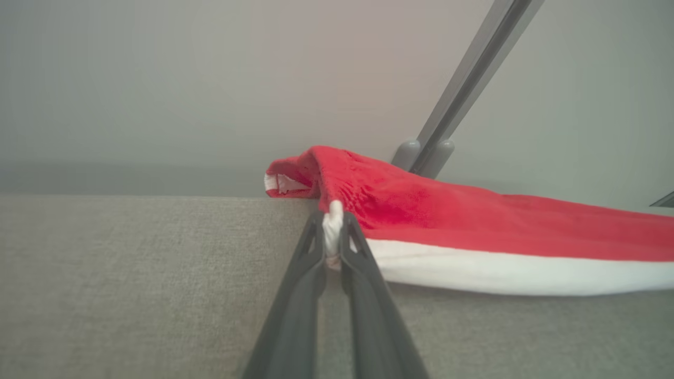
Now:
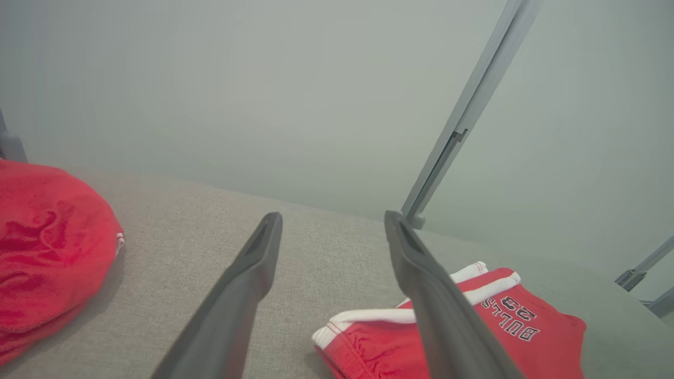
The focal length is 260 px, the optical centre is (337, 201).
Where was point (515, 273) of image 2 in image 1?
out of view
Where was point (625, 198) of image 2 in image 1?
out of view
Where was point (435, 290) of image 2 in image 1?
on the gripper
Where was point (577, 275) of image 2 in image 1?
out of view
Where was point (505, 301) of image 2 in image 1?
out of view
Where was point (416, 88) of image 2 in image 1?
out of view
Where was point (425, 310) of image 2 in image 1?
on the gripper
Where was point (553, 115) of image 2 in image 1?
out of view
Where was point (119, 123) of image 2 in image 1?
out of view
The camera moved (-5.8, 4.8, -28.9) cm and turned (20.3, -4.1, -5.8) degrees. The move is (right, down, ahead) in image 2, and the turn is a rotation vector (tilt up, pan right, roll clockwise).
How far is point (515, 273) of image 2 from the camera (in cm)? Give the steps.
Same point in image 1: out of view, so can't triangulate
Depth ~ 34.3 cm
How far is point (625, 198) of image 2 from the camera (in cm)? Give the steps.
Same point in image 1: out of view, so can't triangulate
Depth ~ 74.7 cm
